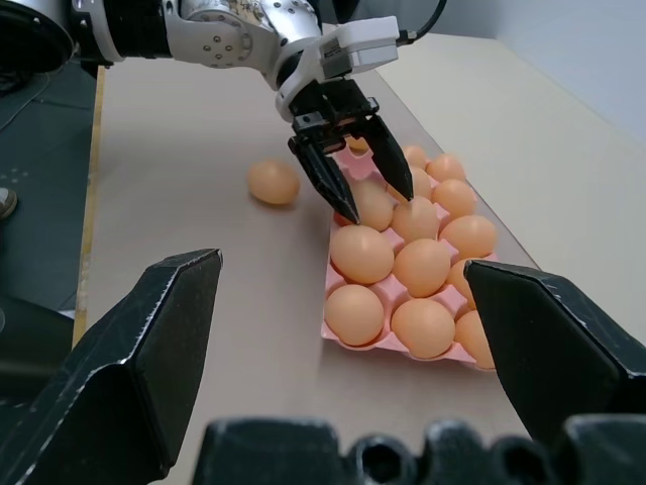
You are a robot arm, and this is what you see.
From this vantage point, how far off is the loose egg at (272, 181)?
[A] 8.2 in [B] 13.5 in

[B] 13.5 in

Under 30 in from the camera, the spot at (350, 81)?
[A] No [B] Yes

[B] Yes

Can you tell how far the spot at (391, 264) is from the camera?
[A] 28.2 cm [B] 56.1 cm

[A] 28.2 cm

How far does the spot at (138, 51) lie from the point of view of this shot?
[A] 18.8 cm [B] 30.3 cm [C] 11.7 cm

[B] 30.3 cm

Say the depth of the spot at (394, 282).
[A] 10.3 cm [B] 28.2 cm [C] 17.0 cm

[B] 28.2 cm

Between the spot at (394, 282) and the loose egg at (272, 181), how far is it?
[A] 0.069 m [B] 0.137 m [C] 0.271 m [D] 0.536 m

[B] 0.137 m

